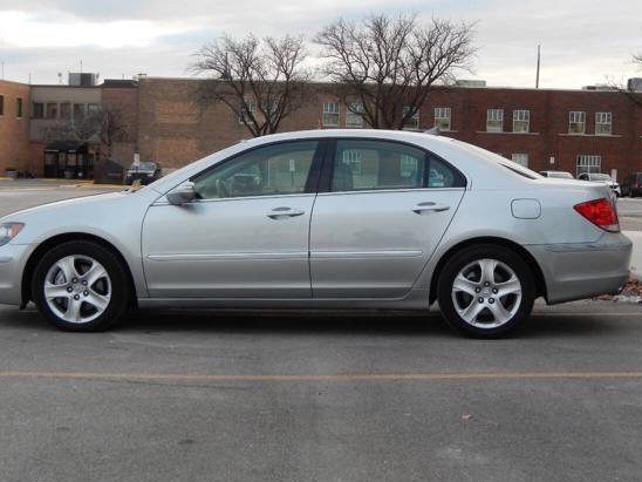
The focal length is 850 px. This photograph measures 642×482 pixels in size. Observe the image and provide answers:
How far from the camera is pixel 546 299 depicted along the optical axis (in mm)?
6910

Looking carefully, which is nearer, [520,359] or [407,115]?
[520,359]

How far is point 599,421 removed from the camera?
4.93m

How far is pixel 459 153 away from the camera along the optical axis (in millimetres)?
6971

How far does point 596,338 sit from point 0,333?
4.97 meters

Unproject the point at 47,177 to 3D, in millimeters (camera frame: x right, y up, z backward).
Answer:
(-23491, 5434, -73097)

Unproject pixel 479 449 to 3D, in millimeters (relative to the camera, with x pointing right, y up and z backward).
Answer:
(829, -1089, -4480)

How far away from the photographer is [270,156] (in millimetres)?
6999

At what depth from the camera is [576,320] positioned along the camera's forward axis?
788 cm

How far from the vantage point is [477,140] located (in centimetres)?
6515

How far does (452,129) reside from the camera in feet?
215

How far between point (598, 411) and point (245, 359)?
99.1 inches

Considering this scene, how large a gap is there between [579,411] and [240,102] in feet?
197

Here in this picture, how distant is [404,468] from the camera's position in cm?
423

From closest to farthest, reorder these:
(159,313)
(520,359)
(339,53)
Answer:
(520,359) → (159,313) → (339,53)

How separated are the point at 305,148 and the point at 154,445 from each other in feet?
10.4

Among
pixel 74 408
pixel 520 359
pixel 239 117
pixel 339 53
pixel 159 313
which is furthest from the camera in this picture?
pixel 239 117

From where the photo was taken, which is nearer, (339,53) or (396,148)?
(396,148)

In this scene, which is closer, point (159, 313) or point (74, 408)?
point (74, 408)

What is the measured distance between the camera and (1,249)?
7062 mm

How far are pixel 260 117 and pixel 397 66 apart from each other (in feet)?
56.8

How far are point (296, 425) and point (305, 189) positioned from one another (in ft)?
8.31

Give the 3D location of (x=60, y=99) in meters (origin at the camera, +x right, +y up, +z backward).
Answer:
(-22.56, 12.27, -73.54)
